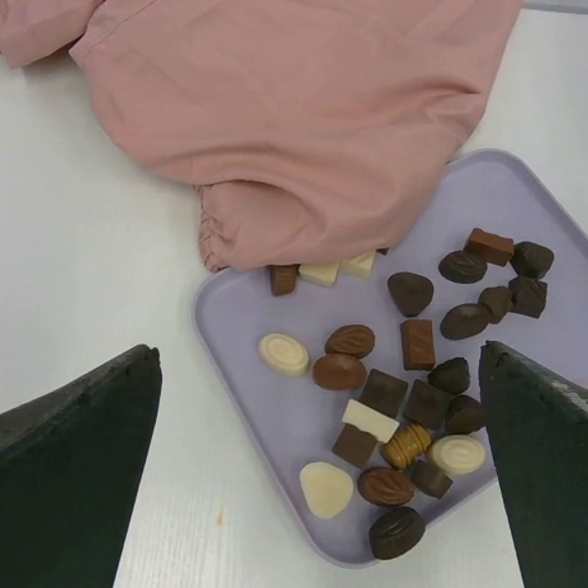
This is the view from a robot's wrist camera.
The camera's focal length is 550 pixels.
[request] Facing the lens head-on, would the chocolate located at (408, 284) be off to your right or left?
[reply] Left
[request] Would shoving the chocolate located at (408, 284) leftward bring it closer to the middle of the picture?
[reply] Yes
